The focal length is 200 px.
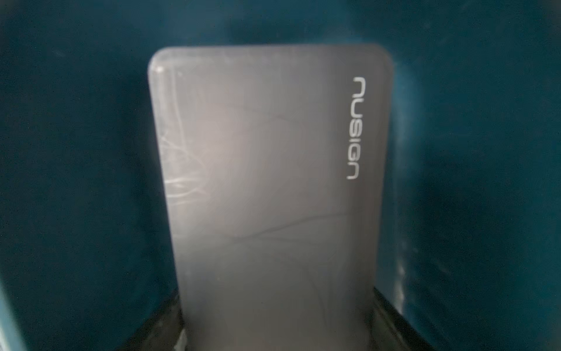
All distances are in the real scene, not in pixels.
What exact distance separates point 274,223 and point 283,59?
0.045 meters

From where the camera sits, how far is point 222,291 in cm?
6.8

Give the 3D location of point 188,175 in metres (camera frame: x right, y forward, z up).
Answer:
(-0.026, 0.059, 0.000)

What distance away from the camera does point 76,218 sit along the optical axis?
7.4cm

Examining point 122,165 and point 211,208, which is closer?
point 211,208

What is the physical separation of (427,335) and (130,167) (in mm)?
171

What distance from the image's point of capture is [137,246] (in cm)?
10.0

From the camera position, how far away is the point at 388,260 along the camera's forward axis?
0.114 metres

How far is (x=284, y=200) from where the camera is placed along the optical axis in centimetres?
6.1

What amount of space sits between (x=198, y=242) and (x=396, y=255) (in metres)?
0.109

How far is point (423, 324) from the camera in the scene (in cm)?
10.5

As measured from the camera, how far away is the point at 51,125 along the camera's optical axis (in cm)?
6.5

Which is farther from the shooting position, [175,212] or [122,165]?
[122,165]

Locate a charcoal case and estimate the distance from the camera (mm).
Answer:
[267, 166], 59 mm

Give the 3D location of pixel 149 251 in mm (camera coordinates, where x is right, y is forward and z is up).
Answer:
(-68, 106, -39)

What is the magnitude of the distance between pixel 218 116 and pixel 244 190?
21 mm

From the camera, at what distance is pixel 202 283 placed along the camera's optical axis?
67 mm

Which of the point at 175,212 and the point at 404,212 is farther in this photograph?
the point at 404,212
